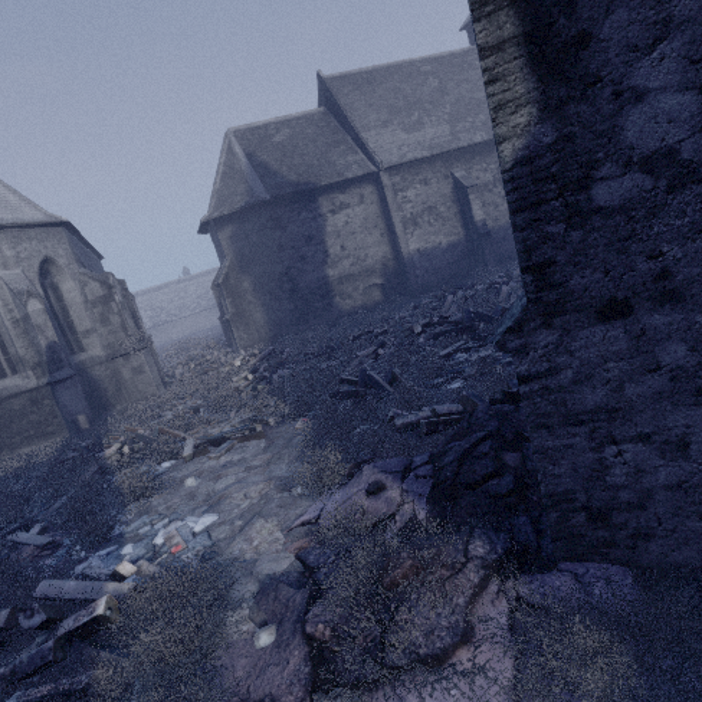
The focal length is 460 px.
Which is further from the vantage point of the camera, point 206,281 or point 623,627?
point 206,281

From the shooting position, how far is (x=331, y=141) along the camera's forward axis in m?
24.9

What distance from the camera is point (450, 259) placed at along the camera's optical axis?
25.7 meters

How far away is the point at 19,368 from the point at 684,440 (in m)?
17.7

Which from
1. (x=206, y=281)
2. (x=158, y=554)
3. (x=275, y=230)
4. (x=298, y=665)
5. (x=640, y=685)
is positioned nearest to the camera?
(x=640, y=685)

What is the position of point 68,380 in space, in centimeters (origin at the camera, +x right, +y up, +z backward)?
(-921, -94, -1422)

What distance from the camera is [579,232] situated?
2.92 m

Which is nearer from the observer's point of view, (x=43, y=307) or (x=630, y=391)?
(x=630, y=391)

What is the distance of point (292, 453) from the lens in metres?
8.27

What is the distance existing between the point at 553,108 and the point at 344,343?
13.2 m

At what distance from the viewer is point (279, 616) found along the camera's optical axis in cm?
426

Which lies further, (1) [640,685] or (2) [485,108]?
(2) [485,108]

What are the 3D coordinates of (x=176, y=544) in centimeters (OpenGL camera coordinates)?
(-240, -263, -611)

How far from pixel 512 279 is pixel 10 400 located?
17.8 m

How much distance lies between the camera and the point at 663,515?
3255 mm

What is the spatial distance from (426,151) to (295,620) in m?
24.5

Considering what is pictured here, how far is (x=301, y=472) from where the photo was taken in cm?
735

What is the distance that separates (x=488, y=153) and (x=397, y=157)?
5726 millimetres

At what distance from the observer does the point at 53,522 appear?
25.6ft

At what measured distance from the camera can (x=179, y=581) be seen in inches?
188

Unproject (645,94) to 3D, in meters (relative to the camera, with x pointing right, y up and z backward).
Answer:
(1.60, 1.42, -2.68)

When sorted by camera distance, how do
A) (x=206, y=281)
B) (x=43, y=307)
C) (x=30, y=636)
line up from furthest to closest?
1. (x=206, y=281)
2. (x=43, y=307)
3. (x=30, y=636)

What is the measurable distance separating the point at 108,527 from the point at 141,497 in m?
1.30
